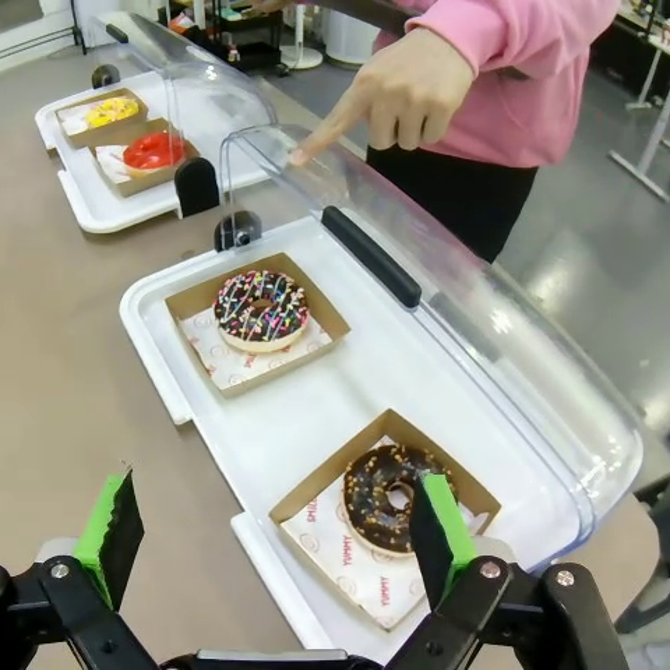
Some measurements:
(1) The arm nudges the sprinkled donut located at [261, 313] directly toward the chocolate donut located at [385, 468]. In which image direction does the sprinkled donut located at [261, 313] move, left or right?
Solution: right
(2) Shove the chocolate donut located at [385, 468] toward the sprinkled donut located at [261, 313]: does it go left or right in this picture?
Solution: left
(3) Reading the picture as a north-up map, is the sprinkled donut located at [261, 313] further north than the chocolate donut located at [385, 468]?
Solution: yes
